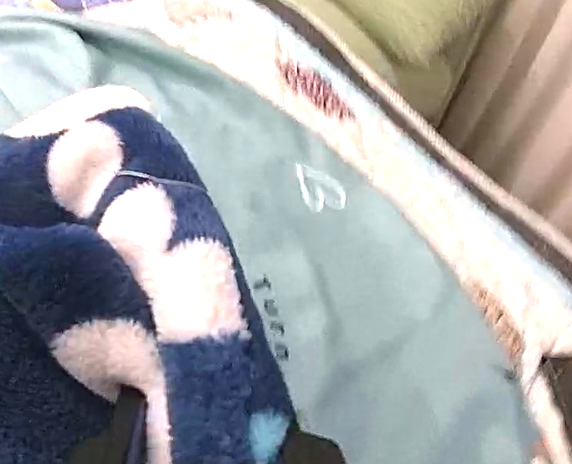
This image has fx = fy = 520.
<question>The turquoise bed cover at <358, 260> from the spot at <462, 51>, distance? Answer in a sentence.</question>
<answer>The actual distance between the turquoise bed cover at <358, 260> and the spot at <462, 51> is close to 29.7 in.</answer>
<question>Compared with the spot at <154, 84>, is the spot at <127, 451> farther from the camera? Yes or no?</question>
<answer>No.</answer>
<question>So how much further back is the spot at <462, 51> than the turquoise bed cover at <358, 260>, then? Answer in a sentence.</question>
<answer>Relative to the camera, the spot at <462, 51> is deeper than the turquoise bed cover at <358, 260> by 22.7 in.</answer>
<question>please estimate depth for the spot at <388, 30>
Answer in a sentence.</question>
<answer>The range from the camera to the spot at <388, 30> is 30.7 in.</answer>
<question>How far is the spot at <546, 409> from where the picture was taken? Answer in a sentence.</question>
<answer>From the viewpoint of this photo, the spot at <546, 409> is 14.5 in away.</answer>
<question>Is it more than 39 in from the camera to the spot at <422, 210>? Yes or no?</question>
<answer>No.</answer>
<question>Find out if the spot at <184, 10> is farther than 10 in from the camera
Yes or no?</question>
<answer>Yes.</answer>
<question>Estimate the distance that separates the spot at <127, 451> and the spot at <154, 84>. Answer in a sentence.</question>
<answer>Measured in 3D, the distance from the spot at <127, 451> to the spot at <154, 84> is 15.1 in.</answer>
